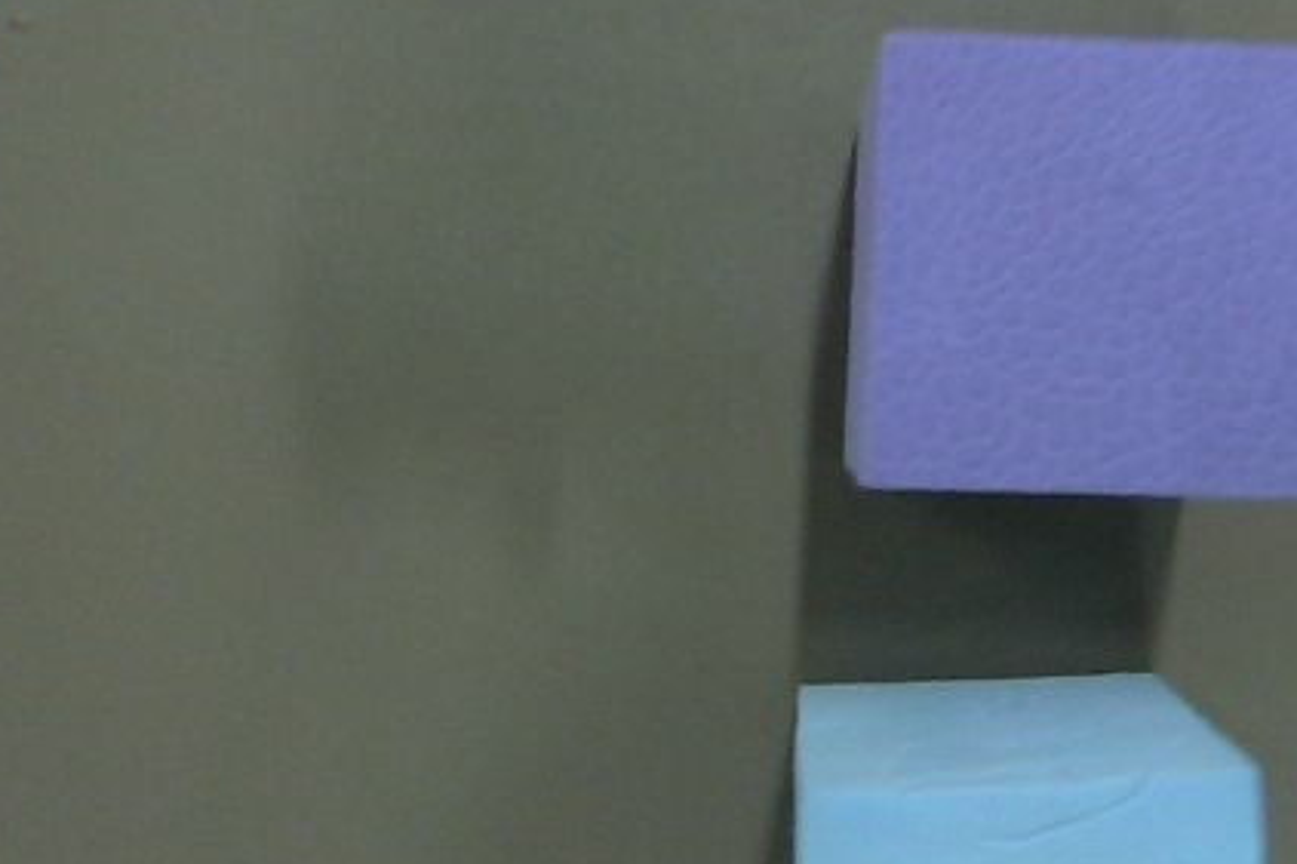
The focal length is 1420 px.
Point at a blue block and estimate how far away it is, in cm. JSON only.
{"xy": [1064, 822], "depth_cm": 18.5}
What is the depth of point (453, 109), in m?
0.250
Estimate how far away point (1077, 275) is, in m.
0.190
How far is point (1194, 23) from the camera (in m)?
0.255
